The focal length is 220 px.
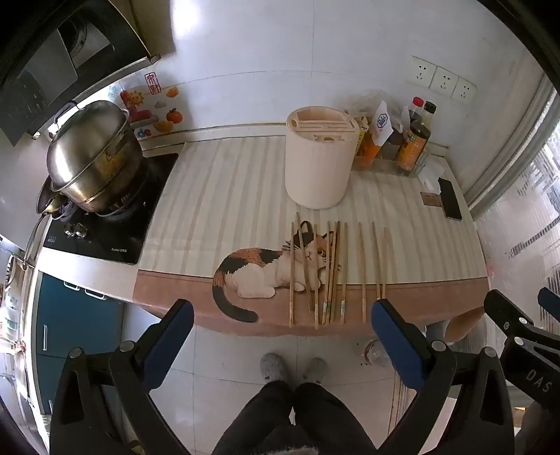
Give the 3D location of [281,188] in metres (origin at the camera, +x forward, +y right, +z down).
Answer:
(0.568, -0.002, -0.132)

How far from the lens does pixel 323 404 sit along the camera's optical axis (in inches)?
22.43

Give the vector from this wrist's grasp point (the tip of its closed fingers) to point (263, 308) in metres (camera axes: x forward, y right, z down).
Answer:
(0.302, -0.038, 0.114)

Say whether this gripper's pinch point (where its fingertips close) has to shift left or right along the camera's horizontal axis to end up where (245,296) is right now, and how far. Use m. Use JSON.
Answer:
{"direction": "left", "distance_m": 0.077}

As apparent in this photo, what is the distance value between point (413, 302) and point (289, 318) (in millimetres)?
293

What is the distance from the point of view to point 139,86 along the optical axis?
0.448m

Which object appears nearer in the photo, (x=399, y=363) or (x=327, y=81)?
(x=399, y=363)

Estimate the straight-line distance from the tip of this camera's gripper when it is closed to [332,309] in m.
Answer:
0.328

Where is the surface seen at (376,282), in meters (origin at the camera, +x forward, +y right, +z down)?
(0.445, 0.213, 0.101)

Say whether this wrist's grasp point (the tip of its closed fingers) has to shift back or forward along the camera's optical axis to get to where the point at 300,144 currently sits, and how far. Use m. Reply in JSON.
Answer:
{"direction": "forward", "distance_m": 0.239}

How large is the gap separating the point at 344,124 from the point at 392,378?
133.9 centimetres

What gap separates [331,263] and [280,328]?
0.182 metres

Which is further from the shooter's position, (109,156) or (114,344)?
(114,344)

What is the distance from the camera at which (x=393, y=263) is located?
463 millimetres

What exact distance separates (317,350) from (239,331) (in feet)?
2.552

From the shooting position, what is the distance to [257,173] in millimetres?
595

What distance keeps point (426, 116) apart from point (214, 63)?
0.592 m

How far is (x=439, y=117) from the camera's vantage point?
49.8 cm

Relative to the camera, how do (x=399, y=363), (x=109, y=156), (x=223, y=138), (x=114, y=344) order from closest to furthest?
(x=399, y=363) < (x=109, y=156) < (x=223, y=138) < (x=114, y=344)

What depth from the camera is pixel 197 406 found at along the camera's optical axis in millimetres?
897

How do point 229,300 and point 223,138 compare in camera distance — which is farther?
point 223,138

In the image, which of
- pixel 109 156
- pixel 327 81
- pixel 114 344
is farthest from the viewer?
pixel 114 344

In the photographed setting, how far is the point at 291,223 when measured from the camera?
0.517m

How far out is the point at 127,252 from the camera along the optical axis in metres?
0.491

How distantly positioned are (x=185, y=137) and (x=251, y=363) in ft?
3.765

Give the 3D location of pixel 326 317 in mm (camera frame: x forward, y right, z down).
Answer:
(414, 91, 164)

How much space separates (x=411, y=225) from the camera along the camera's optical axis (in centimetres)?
50.6
